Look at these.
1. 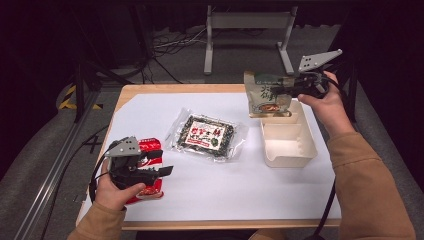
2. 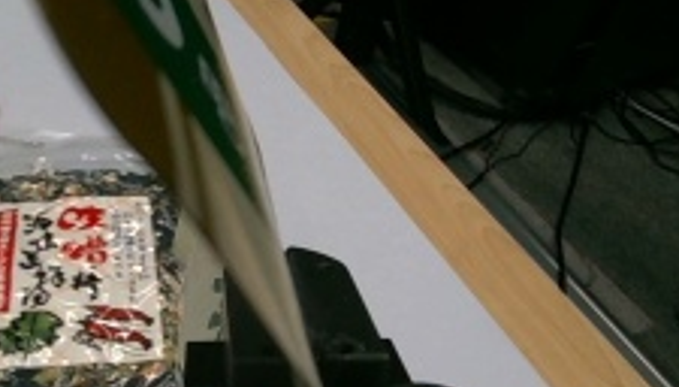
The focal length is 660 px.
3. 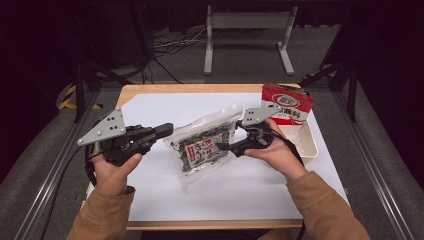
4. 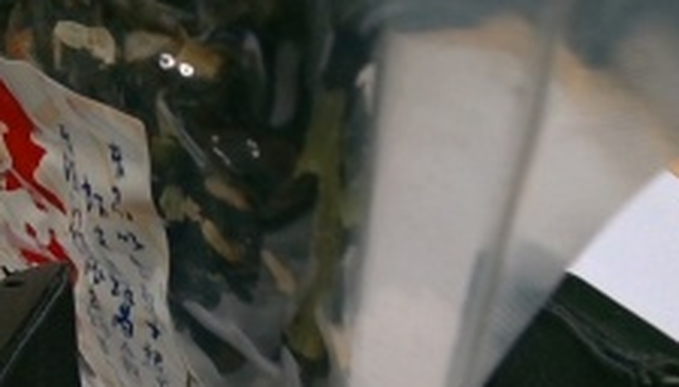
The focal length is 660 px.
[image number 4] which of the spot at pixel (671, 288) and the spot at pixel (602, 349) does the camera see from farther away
The spot at pixel (671, 288)
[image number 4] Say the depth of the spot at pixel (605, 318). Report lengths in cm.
8.2 cm
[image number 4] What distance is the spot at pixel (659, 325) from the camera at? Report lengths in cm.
33.1 cm
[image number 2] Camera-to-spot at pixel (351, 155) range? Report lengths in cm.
49.2 cm
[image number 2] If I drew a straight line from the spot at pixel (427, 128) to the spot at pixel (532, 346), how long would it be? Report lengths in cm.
123.9 cm
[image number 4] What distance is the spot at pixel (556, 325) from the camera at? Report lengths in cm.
8.3 cm
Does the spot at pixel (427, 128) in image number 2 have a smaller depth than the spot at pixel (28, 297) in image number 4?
Nope
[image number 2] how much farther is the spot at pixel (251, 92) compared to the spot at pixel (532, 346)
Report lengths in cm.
10.3 cm
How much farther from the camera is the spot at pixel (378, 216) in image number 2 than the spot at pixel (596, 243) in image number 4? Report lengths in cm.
7.8 cm
